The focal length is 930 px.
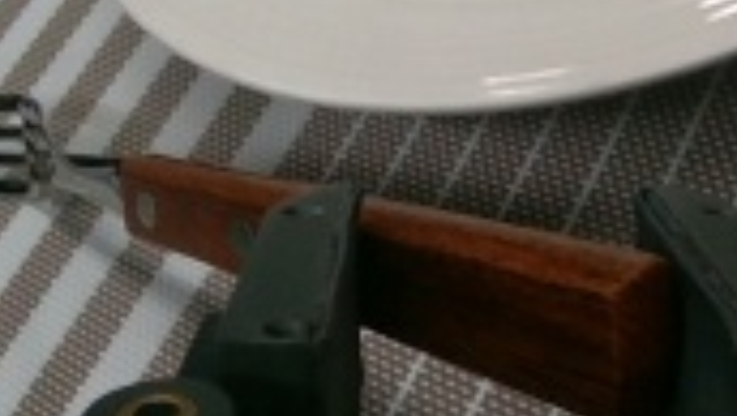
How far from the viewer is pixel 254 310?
0.255 feet

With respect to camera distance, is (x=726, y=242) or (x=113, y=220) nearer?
(x=726, y=242)

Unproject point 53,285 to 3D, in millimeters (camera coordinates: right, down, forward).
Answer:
(-66, 16, 201)

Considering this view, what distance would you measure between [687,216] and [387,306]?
37 mm

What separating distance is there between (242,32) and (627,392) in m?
0.110

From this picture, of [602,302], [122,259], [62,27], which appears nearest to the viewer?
[602,302]

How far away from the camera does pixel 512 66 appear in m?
0.145

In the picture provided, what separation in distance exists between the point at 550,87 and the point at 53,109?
0.453ft

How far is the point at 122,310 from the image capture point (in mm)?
191

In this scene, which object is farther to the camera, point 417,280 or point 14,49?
point 14,49

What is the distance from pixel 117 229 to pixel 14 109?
0.045 metres

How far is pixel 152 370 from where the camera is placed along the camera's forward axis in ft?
0.595

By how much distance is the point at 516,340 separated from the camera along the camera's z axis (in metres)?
0.090

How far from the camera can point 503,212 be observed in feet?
0.563

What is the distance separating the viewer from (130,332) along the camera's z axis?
18.8 cm

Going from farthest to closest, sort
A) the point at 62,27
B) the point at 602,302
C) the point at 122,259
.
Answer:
the point at 62,27 → the point at 122,259 → the point at 602,302

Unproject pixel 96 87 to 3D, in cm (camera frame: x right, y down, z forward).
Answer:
(-6.5, -2.9, 22.7)

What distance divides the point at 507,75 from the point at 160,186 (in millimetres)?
65

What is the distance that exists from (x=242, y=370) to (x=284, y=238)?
0.020 m

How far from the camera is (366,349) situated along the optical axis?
0.547 feet

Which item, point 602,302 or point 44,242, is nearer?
point 602,302

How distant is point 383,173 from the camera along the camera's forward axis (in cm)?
18.5

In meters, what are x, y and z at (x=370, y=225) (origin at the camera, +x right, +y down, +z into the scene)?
(0.000, 0.002, 0.107)
